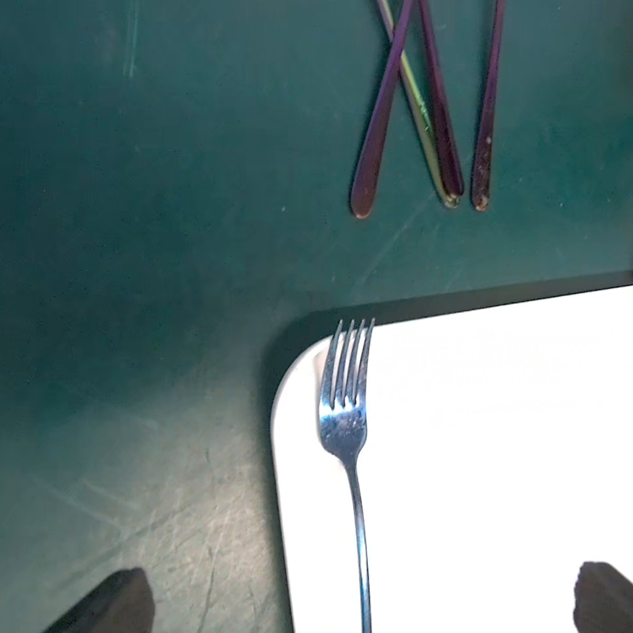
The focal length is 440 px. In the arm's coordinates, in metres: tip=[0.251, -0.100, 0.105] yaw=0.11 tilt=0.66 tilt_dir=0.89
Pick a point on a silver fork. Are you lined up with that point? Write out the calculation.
Silver fork: pixel (343, 386)
Spot straight below the gripper: (254, 429)
Error right in the image ~ 0.037 m
Error up in the image ~ 0.014 m
Image right, in the arm's axes = (cos(yaw), sin(yaw)) = (cos(0.11), sin(0.11)) = (0.994, 0.110)
Image up, in the arm's axes = (-sin(yaw), cos(yaw)) = (-0.110, 0.994)
Move = error right * image right + error up * image up = 0.037 * (0.994, 0.110) + 0.014 * (-0.110, 0.994) = (0.035, 0.018) m
Goal = tip + move = (0.251, -0.100) + (0.035, 0.018) = (0.286, -0.082) m
Length of the move = sqrt(0.035**2 + 0.018**2) = 0.039 m
Lined up (within 0.02 m)? 0.039 >= 0.02, so no
